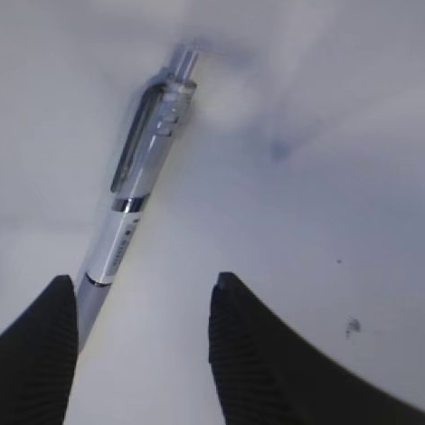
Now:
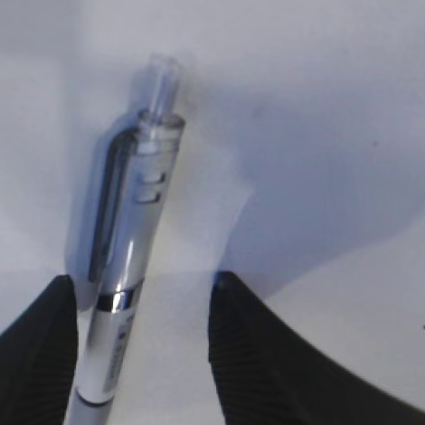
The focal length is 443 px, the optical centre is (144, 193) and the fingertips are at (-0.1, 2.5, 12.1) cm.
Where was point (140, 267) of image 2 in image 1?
[149, 182]
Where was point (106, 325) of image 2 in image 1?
[117, 222]
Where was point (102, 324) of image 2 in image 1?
[115, 220]
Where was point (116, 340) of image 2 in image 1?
[123, 234]
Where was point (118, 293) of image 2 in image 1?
[131, 199]
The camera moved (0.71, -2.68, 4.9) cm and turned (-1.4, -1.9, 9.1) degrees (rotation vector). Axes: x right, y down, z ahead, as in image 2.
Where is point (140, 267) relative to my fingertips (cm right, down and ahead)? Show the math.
Same point in image 1: (149, 182)
Lens distortion: small
Corrected for the turn = (149, 182) rotated by (1.4, 1.9, -9.1) degrees = (161, 169)
Disparity in y = 169 − 267 = -98 px
Pixels from centre = 169 − 193 = -24 px
Depth = (focal length × move down − pixels from centre × move ahead) / disparity = (443 × (-2.68) − (-24) × 4.9) / (-98) = (-1187.24 − (-117.6)) / (-98) = -1069.64 / (-98) = 10.9 cm
Right of the camera = (x − centre x) × depth / focal length = (140 − 144) × 10.9 / 443 = -0.1 cm
Down from the camera = (y − centre y) × depth / focal length = (267 − 193) × 10.9 / 443 = 1.8 cm
From the fingertips = (right, down, depth) − fingertips = (-0.1, 1.8, 10.9) − (-0.1, 2.5, 12.1) = (0.0, -0.7, -1.2) cm
Between the fingers? maybe
